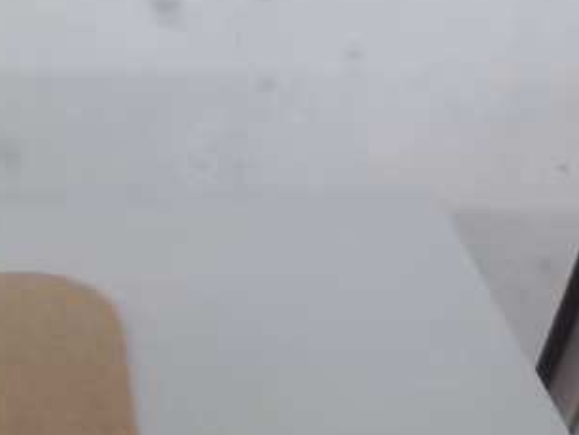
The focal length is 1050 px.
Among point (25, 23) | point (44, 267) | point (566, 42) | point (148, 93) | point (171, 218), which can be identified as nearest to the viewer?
point (44, 267)

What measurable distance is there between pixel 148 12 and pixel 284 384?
321 millimetres

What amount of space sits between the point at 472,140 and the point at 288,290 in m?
0.378

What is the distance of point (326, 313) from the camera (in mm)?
479

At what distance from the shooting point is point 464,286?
1.663ft

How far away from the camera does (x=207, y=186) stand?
77.5 centimetres

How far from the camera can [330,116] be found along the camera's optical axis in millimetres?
767

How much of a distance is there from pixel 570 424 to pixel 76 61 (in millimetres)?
705

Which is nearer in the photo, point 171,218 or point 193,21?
point 171,218

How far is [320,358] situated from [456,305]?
3.19 inches

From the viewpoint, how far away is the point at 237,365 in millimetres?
443

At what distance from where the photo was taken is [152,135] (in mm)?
732

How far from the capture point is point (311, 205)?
550 millimetres

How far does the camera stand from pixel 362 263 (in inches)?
20.21

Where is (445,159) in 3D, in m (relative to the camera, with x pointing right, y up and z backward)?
(0.124, 0.046, -0.829)

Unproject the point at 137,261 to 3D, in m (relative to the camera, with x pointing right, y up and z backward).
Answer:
(-0.073, -0.021, -0.493)

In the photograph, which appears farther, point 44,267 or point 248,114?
point 248,114

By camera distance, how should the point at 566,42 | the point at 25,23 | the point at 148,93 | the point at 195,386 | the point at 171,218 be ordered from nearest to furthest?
the point at 195,386
the point at 171,218
the point at 25,23
the point at 148,93
the point at 566,42

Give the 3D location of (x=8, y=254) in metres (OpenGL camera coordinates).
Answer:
(-0.135, -0.018, -0.482)

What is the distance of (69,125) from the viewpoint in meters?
0.707

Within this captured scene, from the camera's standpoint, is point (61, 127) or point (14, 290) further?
point (61, 127)

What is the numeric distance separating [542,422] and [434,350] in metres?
0.061

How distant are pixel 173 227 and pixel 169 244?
1.5 cm
